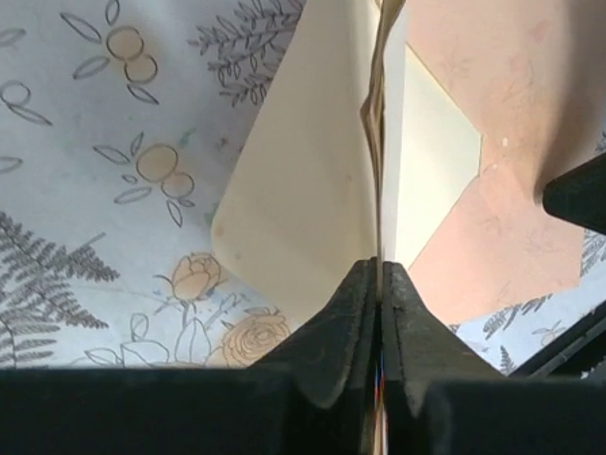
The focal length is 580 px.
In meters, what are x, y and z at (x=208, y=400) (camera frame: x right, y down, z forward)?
(-0.005, 0.010, 0.035)

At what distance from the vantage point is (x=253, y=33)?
0.582 feet

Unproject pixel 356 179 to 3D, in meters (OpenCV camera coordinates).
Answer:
(0.016, -0.014, 0.165)

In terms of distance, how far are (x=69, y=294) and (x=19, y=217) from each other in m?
0.030

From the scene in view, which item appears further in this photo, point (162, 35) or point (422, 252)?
point (422, 252)

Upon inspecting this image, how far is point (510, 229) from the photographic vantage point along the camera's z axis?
0.810 ft

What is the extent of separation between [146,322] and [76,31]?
0.098 meters

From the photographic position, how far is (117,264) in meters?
0.198

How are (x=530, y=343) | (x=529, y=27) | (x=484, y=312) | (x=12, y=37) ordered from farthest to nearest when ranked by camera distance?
(x=530, y=343) > (x=484, y=312) > (x=529, y=27) > (x=12, y=37)

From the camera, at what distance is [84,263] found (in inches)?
7.68

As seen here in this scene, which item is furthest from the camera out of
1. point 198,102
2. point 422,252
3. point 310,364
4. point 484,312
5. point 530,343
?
point 530,343

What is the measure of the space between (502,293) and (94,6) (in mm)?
201

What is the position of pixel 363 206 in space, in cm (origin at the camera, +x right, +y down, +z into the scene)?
(1.8, -0.6, 16.5)

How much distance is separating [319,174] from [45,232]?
8.4cm

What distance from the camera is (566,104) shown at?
227mm

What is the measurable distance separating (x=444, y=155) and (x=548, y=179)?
5.8 cm

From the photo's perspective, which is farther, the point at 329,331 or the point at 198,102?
the point at 198,102

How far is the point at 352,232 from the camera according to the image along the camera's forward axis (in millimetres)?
170

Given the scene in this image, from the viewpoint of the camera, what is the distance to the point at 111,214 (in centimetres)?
19.0

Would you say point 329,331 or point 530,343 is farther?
point 530,343

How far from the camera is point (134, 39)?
0.169 metres

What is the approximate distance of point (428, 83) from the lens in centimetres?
20.3
